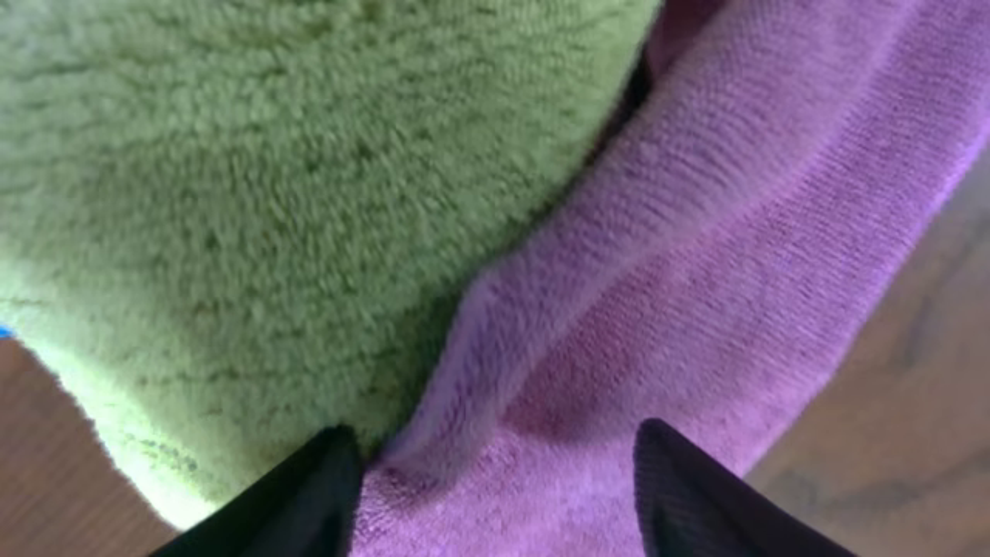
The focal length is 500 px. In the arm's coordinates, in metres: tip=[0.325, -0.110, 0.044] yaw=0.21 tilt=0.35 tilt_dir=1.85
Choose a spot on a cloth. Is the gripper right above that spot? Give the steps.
Cloth: pixel (675, 308)
Going straight down, the gripper lands at: (495, 380)
Offset right in the picture ≈ 0.040 m
Offset up in the picture ≈ 0.026 m
Picture right, in the arm's axes = (cos(yaw), sin(yaw)) = (cos(0.21), sin(0.21)) = (0.978, 0.208)
Picture up, in the arm's axes = (-sin(yaw), cos(yaw)) = (-0.208, 0.978)
Move = offset right × picture right + offset up × picture up = 0.040 × (0.978, 0.208) + 0.026 × (-0.208, 0.978) = (0.034, 0.034) m
New position = tip + move = (0.325, -0.110) + (0.034, 0.034) = (0.359, -0.076) m
Distance to move = √(0.034² + 0.034²) = 0.048 m
Lined up (within 0.02 m)? 0.048 ≥ 0.02, so no
